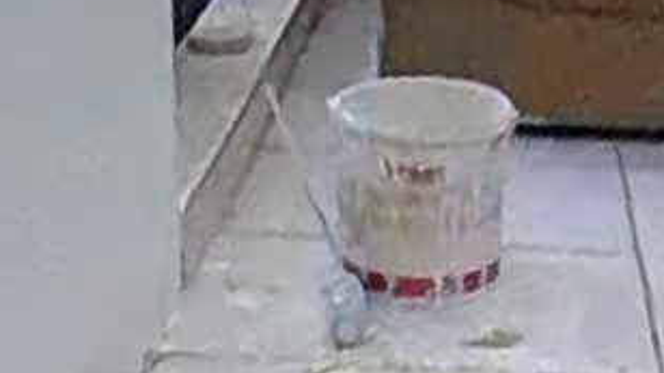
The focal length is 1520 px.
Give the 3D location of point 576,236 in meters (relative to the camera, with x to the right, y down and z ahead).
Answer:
(0.263, 0.053, 1.618)

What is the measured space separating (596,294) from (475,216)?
149mm

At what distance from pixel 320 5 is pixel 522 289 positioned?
112.3 centimetres

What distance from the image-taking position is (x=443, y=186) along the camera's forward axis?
151.7 cm

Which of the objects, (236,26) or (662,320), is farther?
(236,26)

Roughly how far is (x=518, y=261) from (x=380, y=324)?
201 mm

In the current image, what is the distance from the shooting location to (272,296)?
1.518 meters

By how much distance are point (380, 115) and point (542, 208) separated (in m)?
0.238

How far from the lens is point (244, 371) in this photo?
1.368 metres

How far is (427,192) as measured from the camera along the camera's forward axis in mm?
1518

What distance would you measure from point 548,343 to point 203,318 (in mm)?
355

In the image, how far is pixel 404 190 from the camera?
150.8 cm

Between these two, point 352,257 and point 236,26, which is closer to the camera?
point 352,257

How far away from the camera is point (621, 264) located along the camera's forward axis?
1.594 m

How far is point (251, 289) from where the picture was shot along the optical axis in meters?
1.516

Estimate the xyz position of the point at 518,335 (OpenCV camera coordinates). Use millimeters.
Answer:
(180, 143, 1453)

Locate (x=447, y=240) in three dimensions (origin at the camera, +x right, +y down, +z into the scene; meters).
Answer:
(0.117, 0.055, 1.530)

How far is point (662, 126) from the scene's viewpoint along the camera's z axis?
6.163 feet

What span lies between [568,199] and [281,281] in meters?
0.338

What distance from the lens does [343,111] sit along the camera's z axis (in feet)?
4.792
